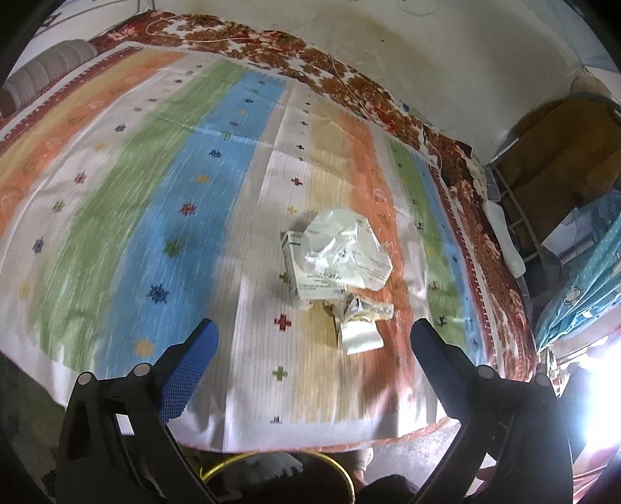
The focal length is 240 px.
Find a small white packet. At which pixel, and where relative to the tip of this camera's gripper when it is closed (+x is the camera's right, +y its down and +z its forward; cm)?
(361, 337), offset (6.0, 6.9, 16.0)

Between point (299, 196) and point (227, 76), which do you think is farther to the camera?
point (227, 76)

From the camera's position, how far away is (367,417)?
9.83 inches

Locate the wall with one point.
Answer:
(427, 46)

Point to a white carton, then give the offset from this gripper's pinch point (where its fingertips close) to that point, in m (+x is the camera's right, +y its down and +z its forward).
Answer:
(306, 280), offset (-0.009, -0.007, 0.147)

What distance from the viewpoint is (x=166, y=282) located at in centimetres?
21.7

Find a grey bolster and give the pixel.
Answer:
(47, 73)

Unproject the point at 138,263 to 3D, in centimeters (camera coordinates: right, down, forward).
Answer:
(-19.1, 0.8, 20.8)

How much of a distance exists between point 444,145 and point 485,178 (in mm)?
314

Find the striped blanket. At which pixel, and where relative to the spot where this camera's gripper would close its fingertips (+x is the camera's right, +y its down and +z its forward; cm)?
(116, 201), offset (-24.8, -10.4, 8.7)

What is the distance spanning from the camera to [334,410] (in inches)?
9.32

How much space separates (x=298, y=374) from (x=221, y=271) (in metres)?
0.145

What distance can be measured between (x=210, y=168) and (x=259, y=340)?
9.92 inches

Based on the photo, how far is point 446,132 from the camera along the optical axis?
0.995m

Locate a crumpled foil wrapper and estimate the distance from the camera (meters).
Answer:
(368, 310), 0.287 meters

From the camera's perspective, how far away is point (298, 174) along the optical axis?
0.395 meters

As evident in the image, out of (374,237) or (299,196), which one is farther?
(299,196)

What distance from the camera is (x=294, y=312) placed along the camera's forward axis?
0.276 m

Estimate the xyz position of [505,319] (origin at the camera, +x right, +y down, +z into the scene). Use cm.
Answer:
(60.3, 19.9, 55.6)

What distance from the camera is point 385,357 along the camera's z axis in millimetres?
307

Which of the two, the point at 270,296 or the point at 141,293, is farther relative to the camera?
the point at 270,296

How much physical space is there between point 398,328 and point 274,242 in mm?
231

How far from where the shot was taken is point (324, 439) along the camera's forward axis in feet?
0.723
